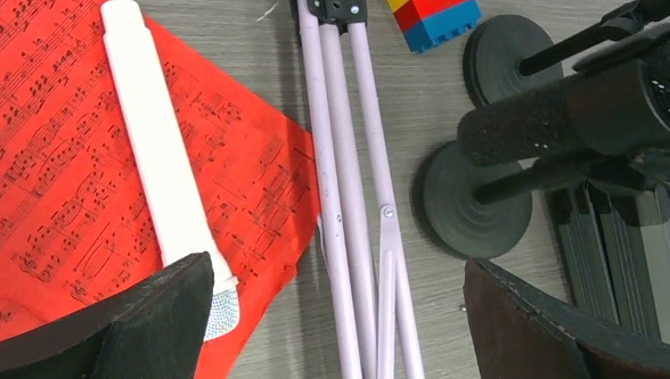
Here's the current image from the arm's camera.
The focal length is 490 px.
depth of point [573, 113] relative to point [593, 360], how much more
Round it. Roughly 17 cm.
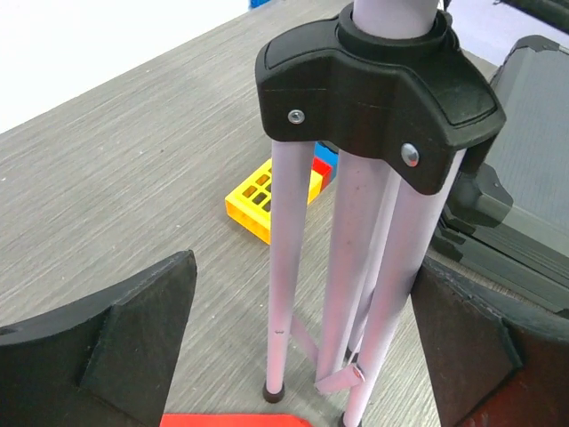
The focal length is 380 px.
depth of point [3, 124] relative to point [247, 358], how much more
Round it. Roughly 15 cm.
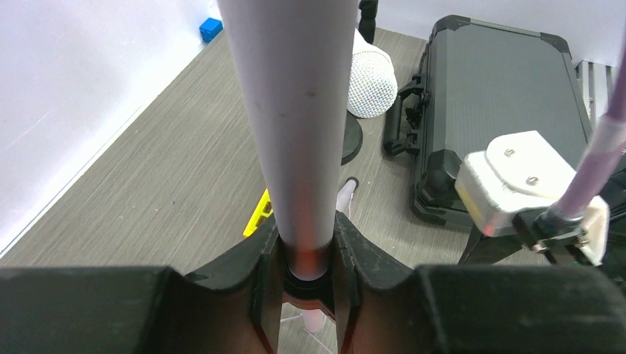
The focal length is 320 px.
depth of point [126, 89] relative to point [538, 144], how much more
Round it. Roughly 38 cm.
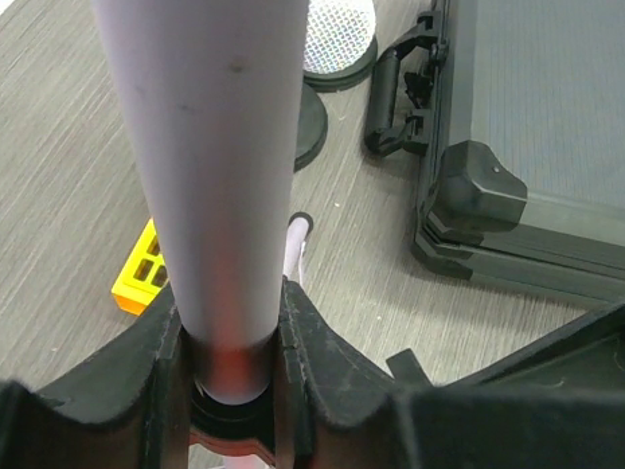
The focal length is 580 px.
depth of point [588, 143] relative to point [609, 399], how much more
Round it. Roughly 37 cm.
